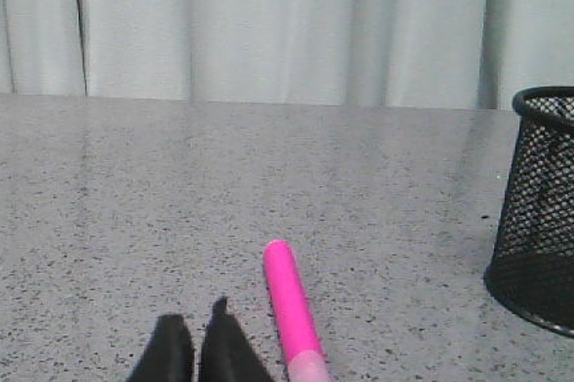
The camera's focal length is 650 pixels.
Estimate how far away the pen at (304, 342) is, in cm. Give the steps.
Physical size ≈ 1.4 cm
Opposite edges: (283, 349), (317, 339)
Apparent size = √((317 − 283)² + (349 − 339)²) = 35 px
Distance = focal length × physical size ÷ apparent size = 650 × 1.4 ÷ 35 = 26.0 cm
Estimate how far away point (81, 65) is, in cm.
65.8
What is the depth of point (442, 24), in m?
0.65
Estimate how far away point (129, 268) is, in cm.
33.9
